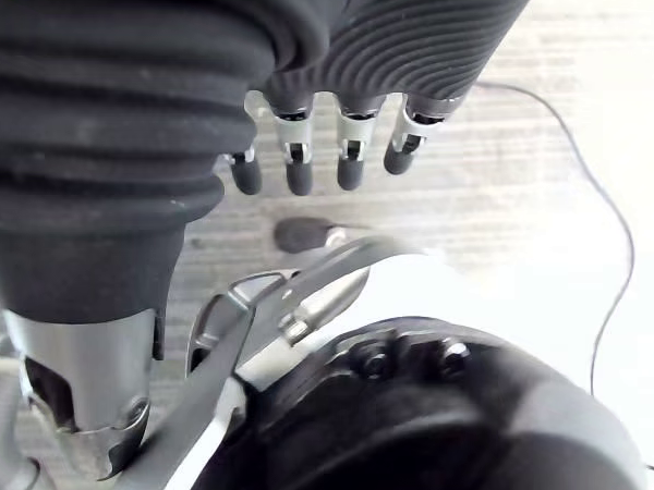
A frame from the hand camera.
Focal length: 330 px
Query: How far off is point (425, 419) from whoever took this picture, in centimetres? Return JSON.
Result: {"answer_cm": 5.6}
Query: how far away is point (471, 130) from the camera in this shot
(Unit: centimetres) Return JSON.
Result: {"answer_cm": 61.8}
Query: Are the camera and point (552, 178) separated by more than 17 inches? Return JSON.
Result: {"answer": true}
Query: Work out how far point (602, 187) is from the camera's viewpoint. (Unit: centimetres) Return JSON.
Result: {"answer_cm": 62.1}
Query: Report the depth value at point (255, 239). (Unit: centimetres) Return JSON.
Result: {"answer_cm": 58.9}
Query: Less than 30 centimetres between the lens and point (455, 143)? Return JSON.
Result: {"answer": false}
